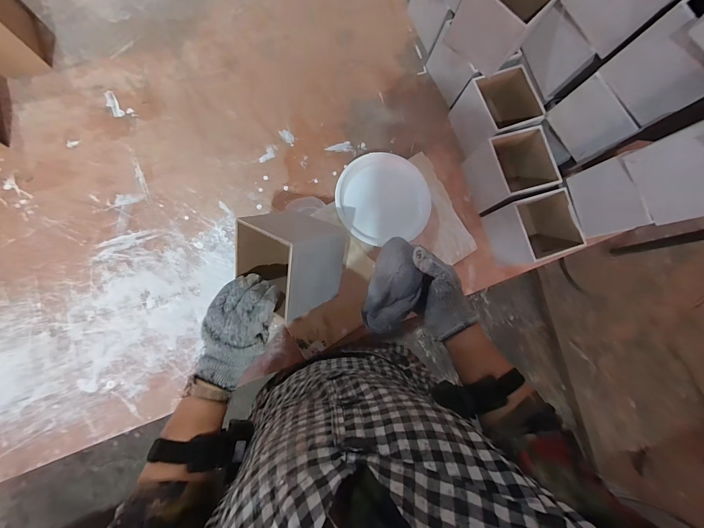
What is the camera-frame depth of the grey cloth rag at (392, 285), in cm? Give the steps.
Edges: (407, 241), (378, 334)
Actual size across the line of sight ≈ 13.2 cm
Size in pixels = sqrt((407 - 378)^2 + (334 - 241)^2) = 97 px
Focal length ≈ 310 px
Depth = focal length * actual size / size in pixels = 310 * 13.2 / 97 = 42.2 cm
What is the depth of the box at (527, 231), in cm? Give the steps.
Edges: (489, 245), (575, 214)
Actual size across the line of sight ≈ 17.1 cm
Size in pixels = sqrt((575 - 489)^2 + (245 - 214)^2) = 91 px
Depth = focal length * actual size / size in pixels = 310 * 17.1 / 91 = 58.3 cm
